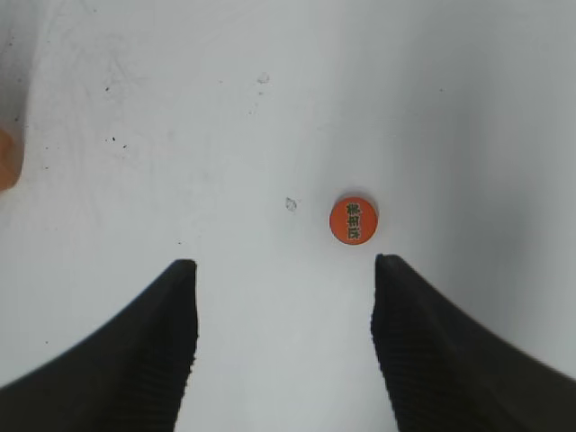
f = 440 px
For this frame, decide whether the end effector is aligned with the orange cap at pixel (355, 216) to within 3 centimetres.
no
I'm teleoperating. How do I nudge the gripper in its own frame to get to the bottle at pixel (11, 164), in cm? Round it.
left by 19, down by 3, forward by 20
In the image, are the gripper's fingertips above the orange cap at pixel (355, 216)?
no
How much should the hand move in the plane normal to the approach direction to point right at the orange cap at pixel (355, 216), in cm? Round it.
right by 4, down by 4
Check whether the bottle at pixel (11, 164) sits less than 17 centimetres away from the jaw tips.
no
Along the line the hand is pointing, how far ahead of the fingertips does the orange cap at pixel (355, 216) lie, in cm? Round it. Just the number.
13
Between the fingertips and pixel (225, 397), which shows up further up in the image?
the fingertips
